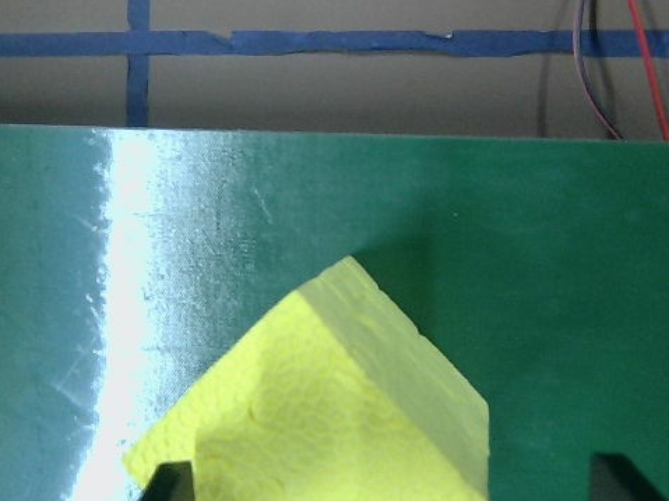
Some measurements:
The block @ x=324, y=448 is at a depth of 14.0cm.
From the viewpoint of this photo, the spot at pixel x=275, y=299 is 19.8cm away.
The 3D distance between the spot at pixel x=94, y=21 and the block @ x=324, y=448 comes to 22.0cm.
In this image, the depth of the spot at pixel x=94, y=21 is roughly 27.6cm.
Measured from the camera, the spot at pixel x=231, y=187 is 19.7cm away.
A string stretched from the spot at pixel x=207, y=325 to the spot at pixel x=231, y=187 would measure 4.4cm.
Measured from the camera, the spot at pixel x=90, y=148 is 20.5cm away.
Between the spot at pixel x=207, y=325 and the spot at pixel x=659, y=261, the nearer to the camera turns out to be the spot at pixel x=659, y=261.
